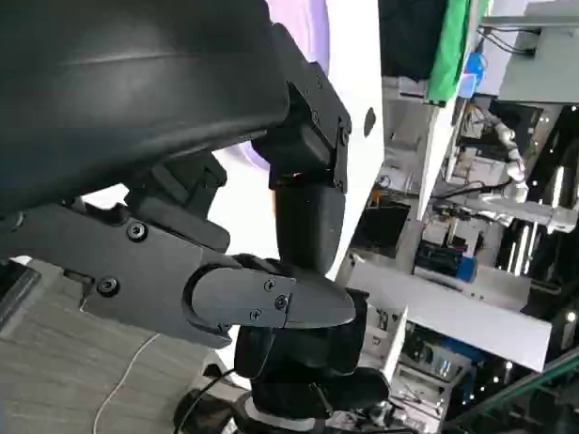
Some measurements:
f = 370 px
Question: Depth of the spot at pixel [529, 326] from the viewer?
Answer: 2901 mm

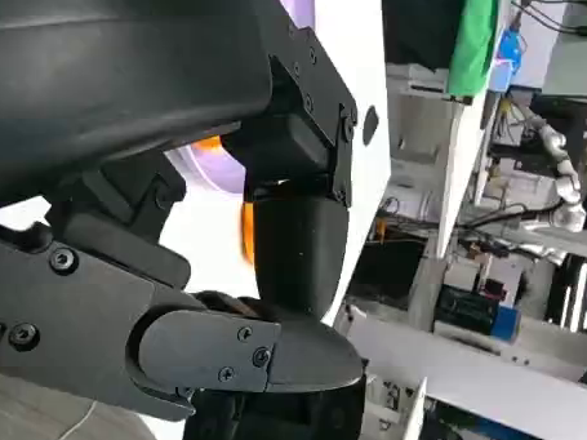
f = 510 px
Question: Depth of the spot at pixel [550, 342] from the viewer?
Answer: 4545 mm

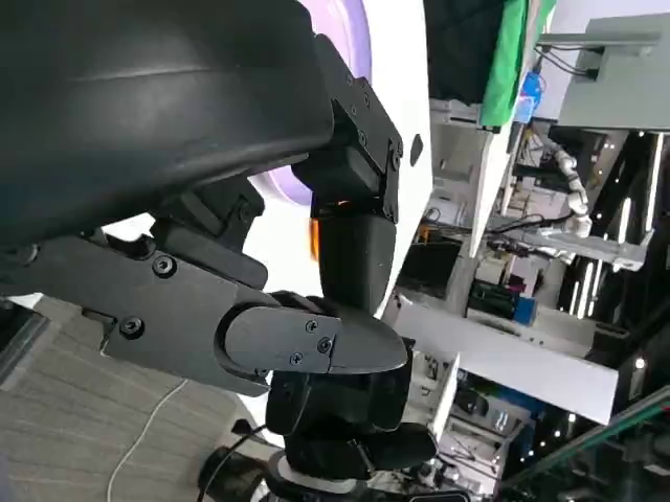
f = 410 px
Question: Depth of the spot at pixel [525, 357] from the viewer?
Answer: 3140 mm

